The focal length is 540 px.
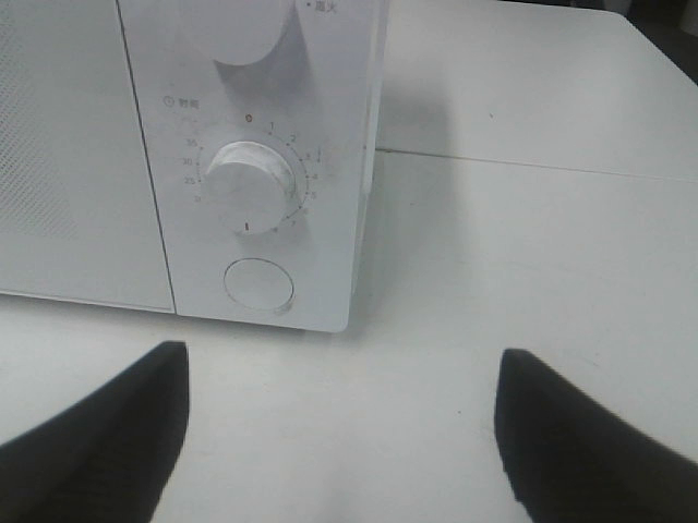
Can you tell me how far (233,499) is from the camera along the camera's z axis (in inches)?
9.03

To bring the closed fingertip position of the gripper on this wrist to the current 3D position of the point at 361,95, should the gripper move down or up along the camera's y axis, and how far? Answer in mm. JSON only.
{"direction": "up", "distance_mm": 89}

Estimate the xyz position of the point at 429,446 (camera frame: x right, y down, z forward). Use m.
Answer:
(0.037, 0.096, 0.256)

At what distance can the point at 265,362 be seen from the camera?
11.43 inches

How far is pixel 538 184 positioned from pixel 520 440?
38.6 centimetres

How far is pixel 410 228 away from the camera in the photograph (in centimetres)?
39.8

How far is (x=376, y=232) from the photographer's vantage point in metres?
0.39

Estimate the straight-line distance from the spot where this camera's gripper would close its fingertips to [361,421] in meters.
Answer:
0.15

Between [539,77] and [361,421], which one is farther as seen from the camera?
[539,77]

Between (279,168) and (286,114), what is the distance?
2.2cm

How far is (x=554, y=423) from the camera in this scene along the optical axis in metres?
0.10

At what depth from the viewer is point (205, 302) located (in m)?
0.28

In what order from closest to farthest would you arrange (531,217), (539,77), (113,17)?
1. (113,17)
2. (531,217)
3. (539,77)

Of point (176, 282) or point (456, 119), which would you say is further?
point (456, 119)

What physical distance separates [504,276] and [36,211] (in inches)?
10.77

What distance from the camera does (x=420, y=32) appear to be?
2.533ft

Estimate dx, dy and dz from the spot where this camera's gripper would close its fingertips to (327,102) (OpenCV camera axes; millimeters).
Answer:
(-9, -86, 95)

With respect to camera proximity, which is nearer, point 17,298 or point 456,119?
point 17,298

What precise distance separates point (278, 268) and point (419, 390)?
0.317ft

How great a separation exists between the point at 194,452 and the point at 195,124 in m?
0.14

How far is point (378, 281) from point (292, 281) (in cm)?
9.0

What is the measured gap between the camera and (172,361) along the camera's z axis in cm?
10.4

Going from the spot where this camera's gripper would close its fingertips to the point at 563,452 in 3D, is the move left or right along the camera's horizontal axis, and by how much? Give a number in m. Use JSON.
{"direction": "right", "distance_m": 0.036}

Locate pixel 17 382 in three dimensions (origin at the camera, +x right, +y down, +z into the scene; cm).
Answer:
(-16.1, 6.9, 26.7)

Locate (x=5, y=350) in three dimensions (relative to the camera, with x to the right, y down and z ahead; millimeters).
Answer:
(-176, 56, 282)

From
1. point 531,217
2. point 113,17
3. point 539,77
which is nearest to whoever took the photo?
point 113,17

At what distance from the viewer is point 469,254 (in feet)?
1.24
